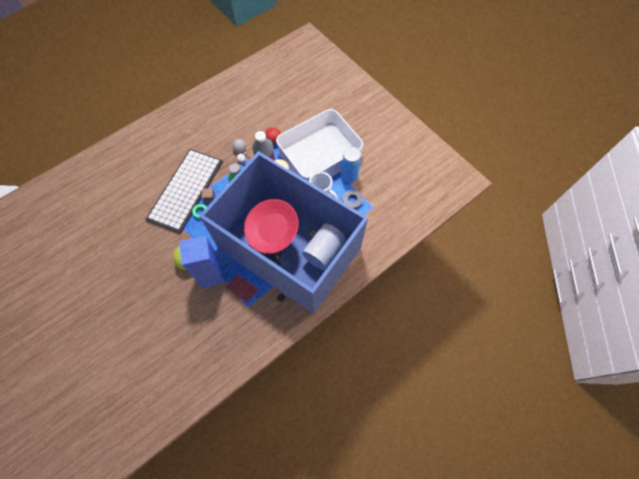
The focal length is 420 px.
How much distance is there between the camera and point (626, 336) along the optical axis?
153.1 cm

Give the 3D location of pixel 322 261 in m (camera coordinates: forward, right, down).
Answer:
(1.217, 0.010, 0.066)

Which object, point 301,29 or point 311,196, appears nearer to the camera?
point 311,196

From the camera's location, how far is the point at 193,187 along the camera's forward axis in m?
1.404

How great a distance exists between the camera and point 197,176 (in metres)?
1.422

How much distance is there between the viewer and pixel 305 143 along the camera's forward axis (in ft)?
4.898

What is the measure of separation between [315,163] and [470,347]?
112.9cm

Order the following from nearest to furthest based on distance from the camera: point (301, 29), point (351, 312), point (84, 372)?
point (84, 372)
point (301, 29)
point (351, 312)

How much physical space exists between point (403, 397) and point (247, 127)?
130.3cm

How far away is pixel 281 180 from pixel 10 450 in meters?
1.030

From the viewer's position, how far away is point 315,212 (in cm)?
129.8

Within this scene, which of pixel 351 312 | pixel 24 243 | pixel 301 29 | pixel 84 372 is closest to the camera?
pixel 84 372

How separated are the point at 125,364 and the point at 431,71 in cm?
233.2

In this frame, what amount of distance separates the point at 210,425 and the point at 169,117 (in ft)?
4.163

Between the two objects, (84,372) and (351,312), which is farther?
(351,312)

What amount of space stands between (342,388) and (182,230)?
100.1 cm

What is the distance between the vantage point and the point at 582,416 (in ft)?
5.849

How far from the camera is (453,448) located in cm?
173.4

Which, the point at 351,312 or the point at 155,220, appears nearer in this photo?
the point at 155,220

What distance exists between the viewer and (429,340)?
1.912 metres

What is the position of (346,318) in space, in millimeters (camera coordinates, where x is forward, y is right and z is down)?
(1953, 129, 373)

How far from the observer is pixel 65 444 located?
3.627 feet

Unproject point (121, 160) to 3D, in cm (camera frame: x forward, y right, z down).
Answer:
(146.8, -69.9, -28.0)
